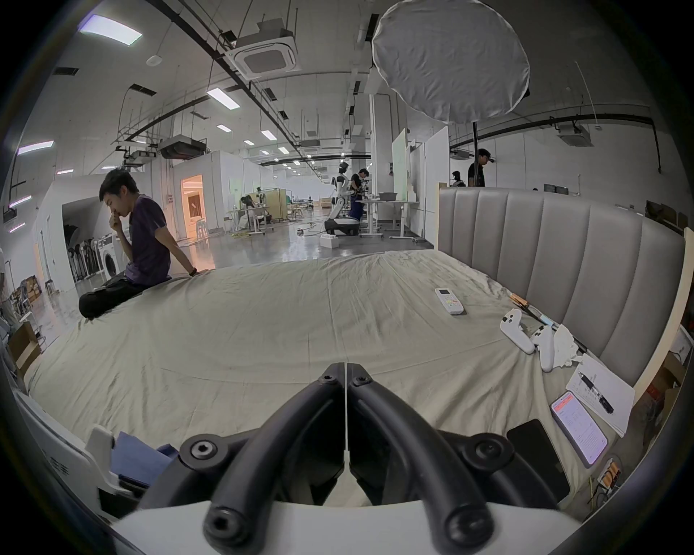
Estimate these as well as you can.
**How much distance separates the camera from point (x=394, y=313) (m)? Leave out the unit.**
0.528

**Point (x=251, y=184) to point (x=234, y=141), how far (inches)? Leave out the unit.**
68.7

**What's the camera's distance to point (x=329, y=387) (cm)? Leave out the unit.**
8.3

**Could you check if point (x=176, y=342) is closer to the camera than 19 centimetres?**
No

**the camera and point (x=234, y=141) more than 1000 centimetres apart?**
No

